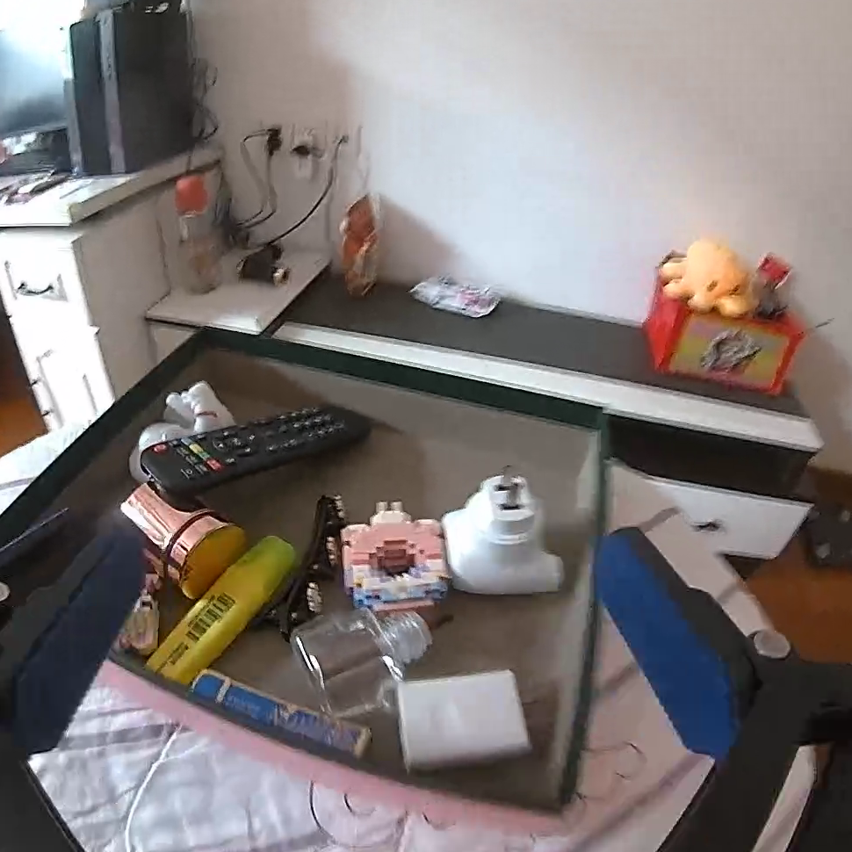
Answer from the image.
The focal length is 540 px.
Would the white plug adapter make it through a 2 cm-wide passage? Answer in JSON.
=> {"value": false}
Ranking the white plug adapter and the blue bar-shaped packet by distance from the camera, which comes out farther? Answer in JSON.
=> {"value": "white plug adapter"}
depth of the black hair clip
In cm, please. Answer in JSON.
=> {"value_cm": 27.1}
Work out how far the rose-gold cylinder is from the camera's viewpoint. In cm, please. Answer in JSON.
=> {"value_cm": 23.6}
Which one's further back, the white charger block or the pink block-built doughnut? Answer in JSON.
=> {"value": "pink block-built doughnut"}
